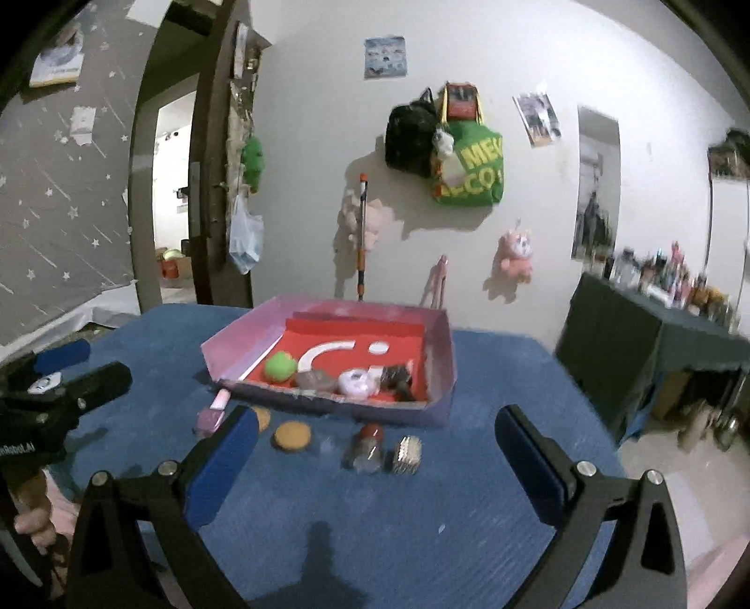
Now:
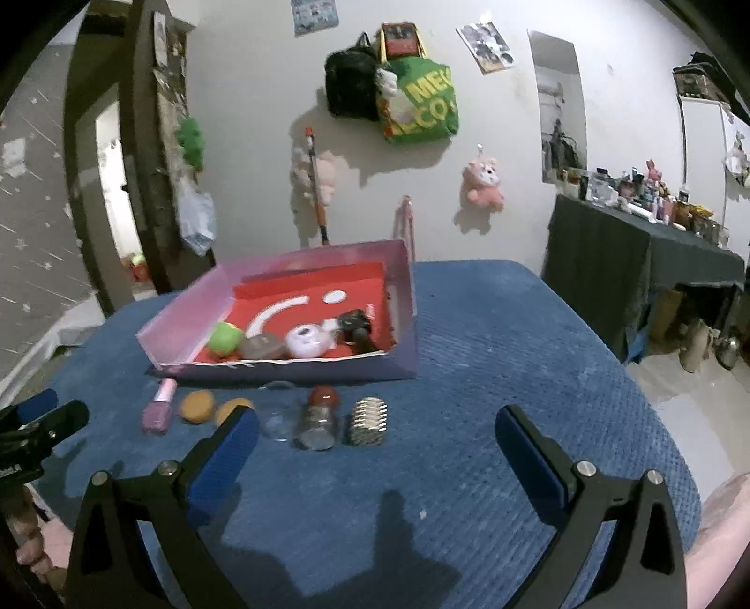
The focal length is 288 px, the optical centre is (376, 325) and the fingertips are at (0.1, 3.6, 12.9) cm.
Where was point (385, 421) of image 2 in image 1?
[418, 458]
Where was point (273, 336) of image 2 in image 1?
[326, 373]
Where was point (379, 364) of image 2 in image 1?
[418, 414]
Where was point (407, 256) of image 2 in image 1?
[448, 326]
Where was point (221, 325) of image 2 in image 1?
[277, 353]
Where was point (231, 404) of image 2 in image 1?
[289, 425]
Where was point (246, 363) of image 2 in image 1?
[304, 394]
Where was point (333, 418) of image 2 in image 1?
[380, 450]
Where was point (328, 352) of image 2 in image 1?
[374, 396]
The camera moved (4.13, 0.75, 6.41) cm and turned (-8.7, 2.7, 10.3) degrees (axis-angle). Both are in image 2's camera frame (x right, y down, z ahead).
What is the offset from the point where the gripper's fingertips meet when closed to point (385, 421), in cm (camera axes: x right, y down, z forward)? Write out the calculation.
Same point in image 1: (418, 458)
Lens distortion: too large to triangulate
Estimated depth ≈ 22.3 cm
Right of the camera ≈ 0.8 cm
Down from the camera ≈ 7.8 cm
From the fingertips = (right, down, depth) - fingertips = (0.8, 7.8, 22.3) - (0.1, 3.6, 12.9) = (0.7, 4.2, 9.4) cm
Between the fingers? no
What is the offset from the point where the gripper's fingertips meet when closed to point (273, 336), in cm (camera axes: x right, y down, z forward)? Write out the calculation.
Same point in image 1: (326, 373)
Lens distortion: too large to triangulate
Estimated depth ≈ 31.3 cm
Right of the camera ≈ -11.7 cm
Down from the camera ≈ 1.2 cm
From the fingertips = (right, down, depth) - fingertips = (-11.7, 1.2, 31.3) - (0.1, 3.6, 12.9) = (-11.8, -2.4, 18.4) cm
Between the fingers? no
